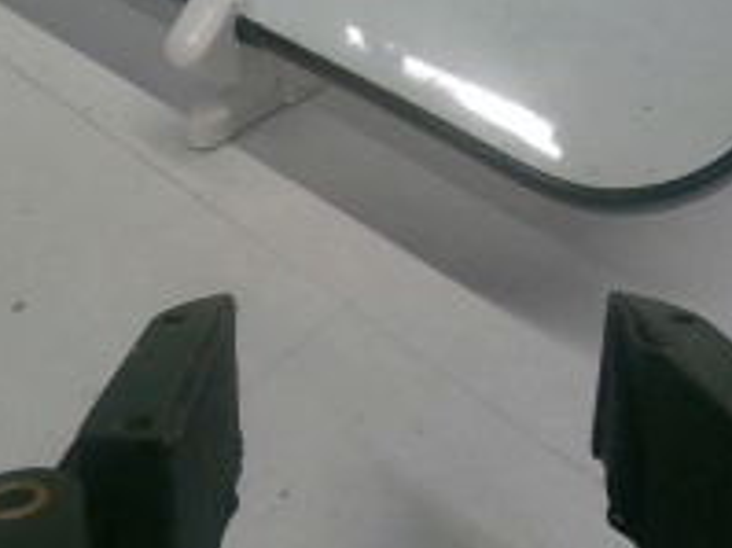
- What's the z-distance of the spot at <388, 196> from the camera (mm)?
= 191
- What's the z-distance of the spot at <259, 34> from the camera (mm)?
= 181
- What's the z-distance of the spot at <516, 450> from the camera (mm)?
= 147
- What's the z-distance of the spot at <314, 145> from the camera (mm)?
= 203
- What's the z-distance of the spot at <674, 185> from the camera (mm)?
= 142
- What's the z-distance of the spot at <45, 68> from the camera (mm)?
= 223
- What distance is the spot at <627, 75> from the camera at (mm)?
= 147
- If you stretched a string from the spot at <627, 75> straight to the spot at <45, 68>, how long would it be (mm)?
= 158
